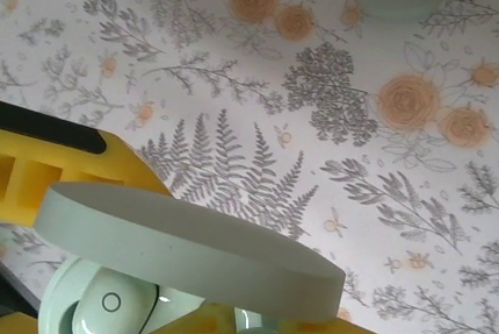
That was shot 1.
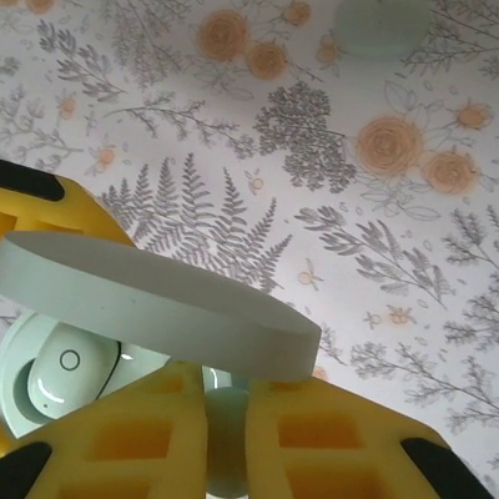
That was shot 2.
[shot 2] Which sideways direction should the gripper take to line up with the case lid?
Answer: Left.
